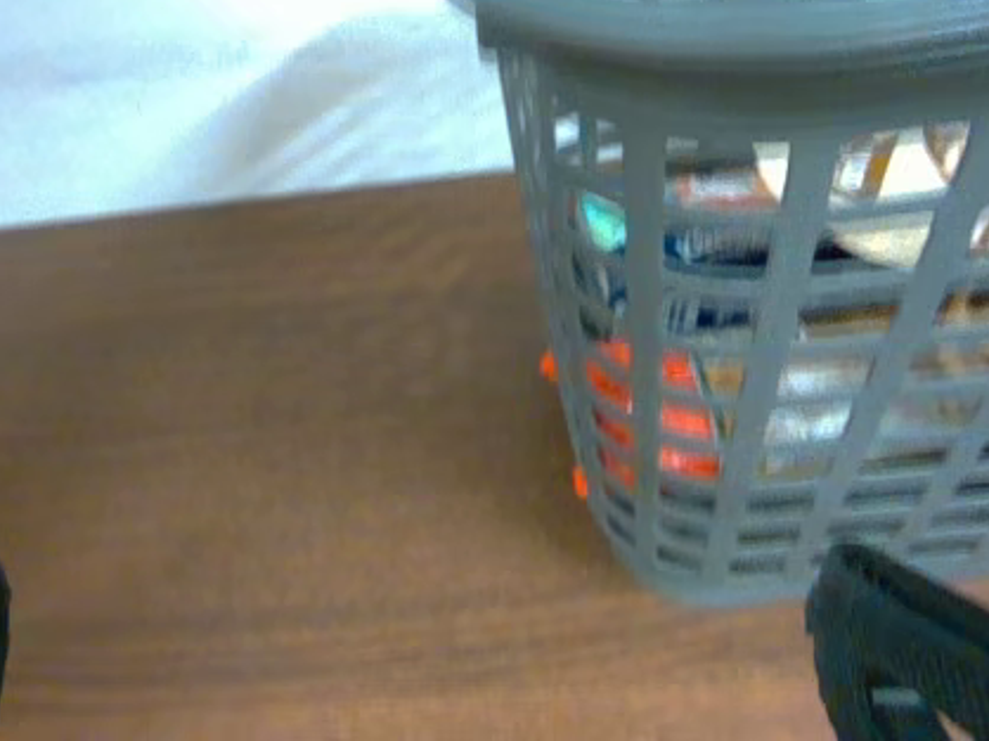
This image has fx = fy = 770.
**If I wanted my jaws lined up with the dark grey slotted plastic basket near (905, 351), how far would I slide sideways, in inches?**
Right: 4.9 inches.

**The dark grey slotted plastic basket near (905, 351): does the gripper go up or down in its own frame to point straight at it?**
Down.

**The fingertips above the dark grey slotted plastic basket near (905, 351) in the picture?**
No.

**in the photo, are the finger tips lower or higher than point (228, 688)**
Higher.

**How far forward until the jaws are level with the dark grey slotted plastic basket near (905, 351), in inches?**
~4.2 inches.

